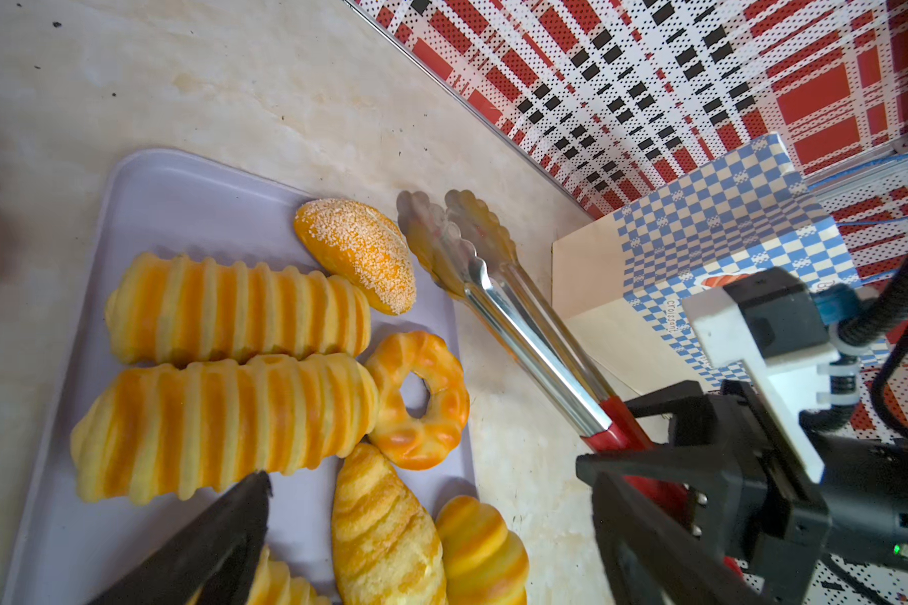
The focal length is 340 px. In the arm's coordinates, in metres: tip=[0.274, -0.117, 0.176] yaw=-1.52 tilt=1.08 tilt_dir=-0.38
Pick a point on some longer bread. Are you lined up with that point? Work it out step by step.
Longer bread: pixel (388, 568)
Going straight down, the gripper lands at: (260, 488)
Error right in the image ≈ 0.068 m
Error up in the image ≈ -0.041 m
Image right, in the arm's axes = (cos(yaw), sin(yaw)) = (cos(-1.52), sin(-1.52)) = (0.051, -0.999)
Image up, in the arm's axes = (-sin(yaw), cos(yaw)) = (0.999, 0.051)
Move = error right × image right + error up × image up = 0.068 × (0.051, -0.999) + (-0.041) × (0.999, 0.051) = (-0.037, -0.070) m
Goal = tip + move = (0.274, -0.117) + (-0.037, -0.070) = (0.237, -0.187) m
Length of the move = √((-0.037)² + (-0.070)²) = 0.079 m
Lined up (within 0.02 m)? 0.079 ≥ 0.02, so no
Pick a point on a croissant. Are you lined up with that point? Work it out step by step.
Croissant: pixel (179, 431)
Going straight down, the gripper lands at: (260, 488)
Error right in the image ≈ -0.053 m
Error up in the image ≈ 0.022 m
Image right, in the arm's axes = (cos(yaw), sin(yaw)) = (cos(-1.52), sin(-1.52)) = (0.051, -0.999)
Image up, in the arm's axes = (-sin(yaw), cos(yaw)) = (0.999, 0.051)
Move = error right × image right + error up × image up = -0.053 × (0.051, -0.999) + 0.022 × (0.999, 0.051) = (0.019, 0.054) m
Goal = tip + move = (0.274, -0.117) + (0.019, 0.054) = (0.293, -0.063) m
Length of the move = √(0.019² + 0.054²) = 0.057 m
Lined up (within 0.02 m)? 0.057 ≥ 0.02, so no
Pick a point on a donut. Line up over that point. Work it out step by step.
Donut: pixel (415, 442)
Going straight down, the gripper lands at: (260, 488)
Error right in the image ≈ 0.098 m
Error up in the image ≈ 0.027 m
Image right, in the arm's axes = (cos(yaw), sin(yaw)) = (cos(-1.52), sin(-1.52)) = (0.051, -0.999)
Image up, in the arm's axes = (-sin(yaw), cos(yaw)) = (0.999, 0.051)
Move = error right × image right + error up × image up = 0.098 × (0.051, -0.999) + 0.027 × (0.999, 0.051) = (0.032, -0.097) m
Goal = tip + move = (0.274, -0.117) + (0.032, -0.097) = (0.306, -0.214) m
Length of the move = √(0.032² + (-0.097)²) = 0.102 m
Lined up before moving (within 0.02 m)? 0.102 ≥ 0.02, so no
